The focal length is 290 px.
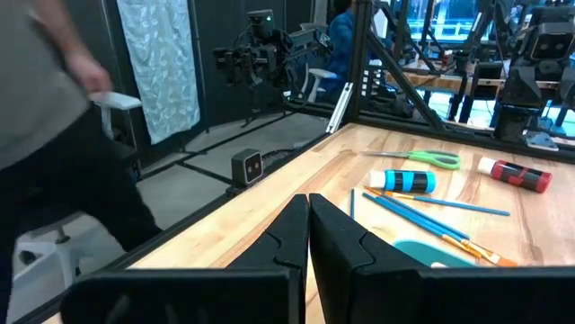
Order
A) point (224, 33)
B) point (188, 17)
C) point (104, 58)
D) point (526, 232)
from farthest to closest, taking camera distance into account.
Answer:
1. point (224, 33)
2. point (188, 17)
3. point (104, 58)
4. point (526, 232)

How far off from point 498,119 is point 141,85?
85.15 inches

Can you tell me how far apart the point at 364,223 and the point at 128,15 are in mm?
2168

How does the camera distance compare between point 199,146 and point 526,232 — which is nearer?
point 526,232

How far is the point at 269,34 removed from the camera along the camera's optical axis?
0.780m

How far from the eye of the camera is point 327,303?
0.081m

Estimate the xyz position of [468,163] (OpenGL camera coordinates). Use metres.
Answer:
(0.360, -0.007, -0.574)

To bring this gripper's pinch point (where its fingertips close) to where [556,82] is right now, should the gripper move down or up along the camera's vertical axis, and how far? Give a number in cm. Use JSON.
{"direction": "up", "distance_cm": 13.7}

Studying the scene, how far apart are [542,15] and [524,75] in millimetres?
123

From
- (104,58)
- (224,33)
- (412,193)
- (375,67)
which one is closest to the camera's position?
(412,193)

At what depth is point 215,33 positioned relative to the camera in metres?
2.586

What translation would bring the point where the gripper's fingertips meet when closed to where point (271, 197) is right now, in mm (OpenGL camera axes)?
(-33, -39, -340)

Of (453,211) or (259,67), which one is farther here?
(259,67)

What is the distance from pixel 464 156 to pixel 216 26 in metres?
2.502

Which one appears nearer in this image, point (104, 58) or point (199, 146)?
point (104, 58)

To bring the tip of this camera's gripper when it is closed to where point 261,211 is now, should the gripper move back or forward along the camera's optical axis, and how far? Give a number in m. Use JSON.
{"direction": "forward", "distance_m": 0.307}

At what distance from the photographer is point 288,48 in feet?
2.703

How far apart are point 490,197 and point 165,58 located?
7.633ft

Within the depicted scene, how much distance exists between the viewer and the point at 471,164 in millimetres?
570

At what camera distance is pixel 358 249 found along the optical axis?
65 mm

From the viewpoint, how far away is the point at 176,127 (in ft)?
8.126

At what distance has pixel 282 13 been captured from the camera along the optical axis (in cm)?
314.3

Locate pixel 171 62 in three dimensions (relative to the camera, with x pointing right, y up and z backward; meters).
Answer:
(-0.905, 0.761, -2.292)

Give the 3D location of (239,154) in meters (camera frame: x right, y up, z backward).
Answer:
(-0.075, 0.008, -0.467)

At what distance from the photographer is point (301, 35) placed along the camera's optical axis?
0.880 meters

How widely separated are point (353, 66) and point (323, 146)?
249 mm

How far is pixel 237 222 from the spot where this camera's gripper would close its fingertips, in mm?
300
